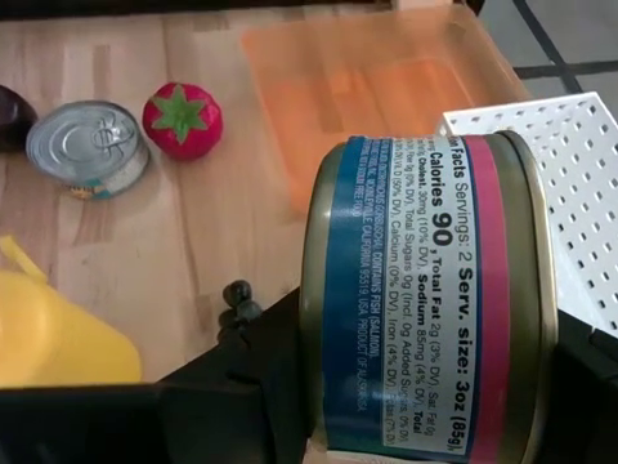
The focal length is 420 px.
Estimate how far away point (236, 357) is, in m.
0.065
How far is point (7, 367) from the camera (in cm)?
17.8
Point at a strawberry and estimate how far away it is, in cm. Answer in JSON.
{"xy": [183, 111], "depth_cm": 35.0}
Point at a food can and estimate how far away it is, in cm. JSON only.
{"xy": [88, 150], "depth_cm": 34.9}
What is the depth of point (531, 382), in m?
0.070
